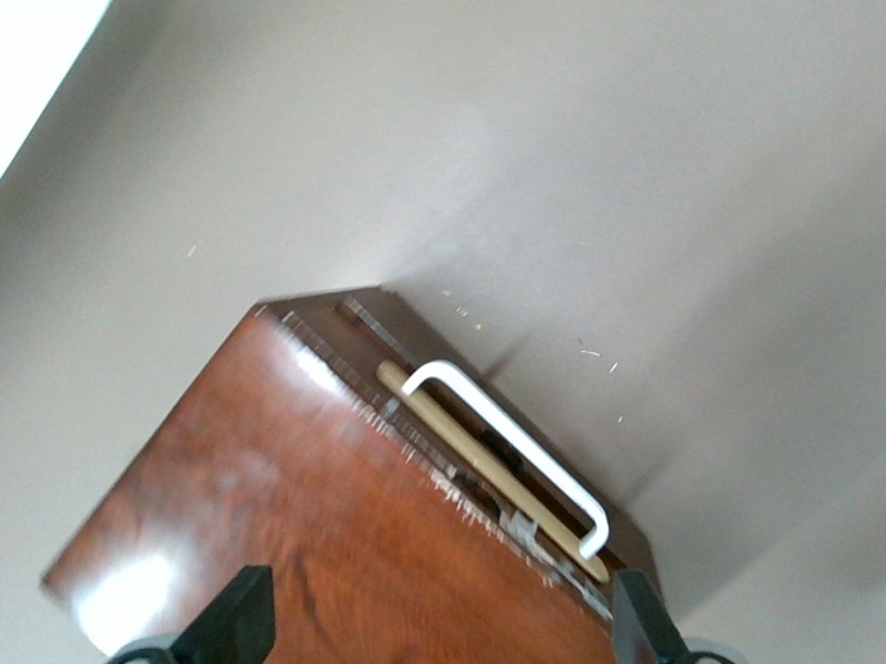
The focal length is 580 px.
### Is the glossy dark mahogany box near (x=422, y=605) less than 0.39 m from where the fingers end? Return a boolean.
True

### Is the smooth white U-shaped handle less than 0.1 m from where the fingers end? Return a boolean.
False

